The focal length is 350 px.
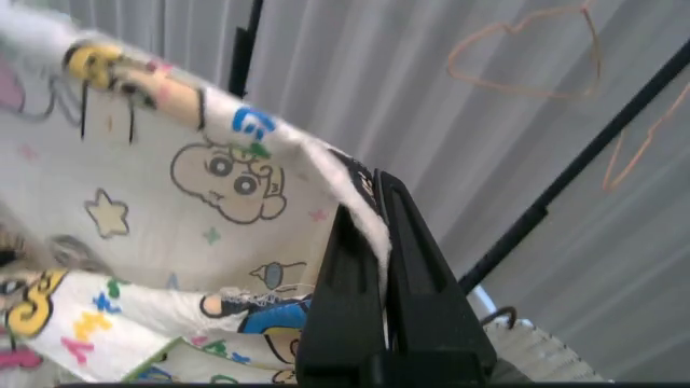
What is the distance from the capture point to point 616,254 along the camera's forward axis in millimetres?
1144

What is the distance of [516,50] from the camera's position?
1.027 metres

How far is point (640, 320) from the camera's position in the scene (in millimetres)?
1204

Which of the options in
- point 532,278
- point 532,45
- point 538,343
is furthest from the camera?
point 532,278

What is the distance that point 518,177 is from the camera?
117.3cm

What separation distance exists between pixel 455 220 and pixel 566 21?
2.371 feet

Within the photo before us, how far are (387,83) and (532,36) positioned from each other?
1.533ft

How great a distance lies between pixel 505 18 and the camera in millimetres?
1008

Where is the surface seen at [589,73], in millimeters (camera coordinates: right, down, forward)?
(691, -336, 970)

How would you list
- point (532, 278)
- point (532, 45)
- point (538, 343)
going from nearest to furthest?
point (538, 343), point (532, 45), point (532, 278)

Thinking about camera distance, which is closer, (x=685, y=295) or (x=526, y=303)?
(x=685, y=295)

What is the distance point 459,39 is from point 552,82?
0.996 feet

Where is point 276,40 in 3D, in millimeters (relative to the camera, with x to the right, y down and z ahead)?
(-271, -616, 1397)

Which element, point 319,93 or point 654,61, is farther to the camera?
point 319,93

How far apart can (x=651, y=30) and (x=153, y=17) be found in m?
1.845

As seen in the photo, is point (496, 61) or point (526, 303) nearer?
point (496, 61)

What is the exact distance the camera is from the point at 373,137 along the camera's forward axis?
4.474ft

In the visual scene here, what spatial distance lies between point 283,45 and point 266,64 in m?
0.118

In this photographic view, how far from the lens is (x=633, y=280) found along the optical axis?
115.5cm

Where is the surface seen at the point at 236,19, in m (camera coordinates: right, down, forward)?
(-0.437, -0.705, 1.407)

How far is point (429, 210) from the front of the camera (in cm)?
138.6

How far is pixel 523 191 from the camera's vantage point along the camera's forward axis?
1181 millimetres

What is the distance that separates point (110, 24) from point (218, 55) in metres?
0.686
